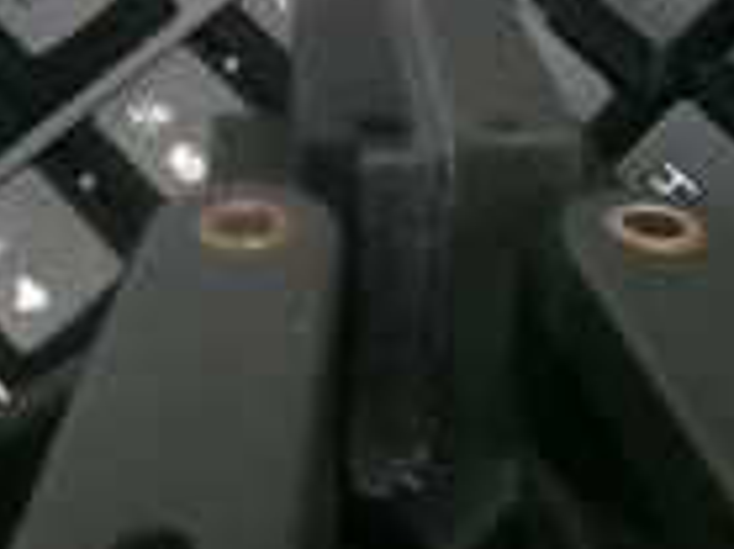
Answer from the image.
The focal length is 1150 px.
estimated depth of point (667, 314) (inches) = 2.8
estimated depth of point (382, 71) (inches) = 3.5
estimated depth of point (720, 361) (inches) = 2.6
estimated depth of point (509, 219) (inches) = 3.2
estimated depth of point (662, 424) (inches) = 2.6
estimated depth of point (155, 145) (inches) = 4.2
